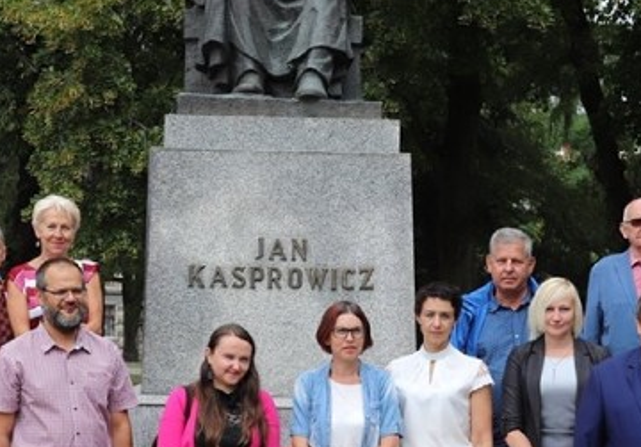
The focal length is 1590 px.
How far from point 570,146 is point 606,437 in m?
30.5

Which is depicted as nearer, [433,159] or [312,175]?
[312,175]

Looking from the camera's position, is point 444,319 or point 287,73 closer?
point 444,319

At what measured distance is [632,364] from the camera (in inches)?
257

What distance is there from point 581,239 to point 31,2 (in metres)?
11.9

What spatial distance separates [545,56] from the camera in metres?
22.5

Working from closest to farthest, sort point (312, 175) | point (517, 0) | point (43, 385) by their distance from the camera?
1. point (43, 385)
2. point (312, 175)
3. point (517, 0)

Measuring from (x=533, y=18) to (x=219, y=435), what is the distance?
12.3 m

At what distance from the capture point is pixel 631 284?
7.92 m

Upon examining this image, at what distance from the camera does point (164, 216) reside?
885 centimetres

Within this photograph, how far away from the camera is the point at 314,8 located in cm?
930

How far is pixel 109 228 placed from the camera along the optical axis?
62.9 feet

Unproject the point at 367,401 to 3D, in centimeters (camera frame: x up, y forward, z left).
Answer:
(-77, 685, -20)

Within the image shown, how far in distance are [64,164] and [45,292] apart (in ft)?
38.6

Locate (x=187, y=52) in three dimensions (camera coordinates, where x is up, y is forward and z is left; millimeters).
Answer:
(1026, 9571, 798)

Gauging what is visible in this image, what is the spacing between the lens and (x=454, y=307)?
7105 millimetres

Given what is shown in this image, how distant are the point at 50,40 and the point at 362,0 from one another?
396 cm

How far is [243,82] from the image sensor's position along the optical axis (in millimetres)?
9278

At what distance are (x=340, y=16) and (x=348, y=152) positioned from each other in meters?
0.89

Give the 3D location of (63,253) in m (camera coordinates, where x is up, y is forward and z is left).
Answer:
(-0.15, 7.69, 1.25)

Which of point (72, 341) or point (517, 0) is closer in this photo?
point (72, 341)

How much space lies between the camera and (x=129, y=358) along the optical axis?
49.3 m

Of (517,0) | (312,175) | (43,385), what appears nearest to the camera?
(43,385)
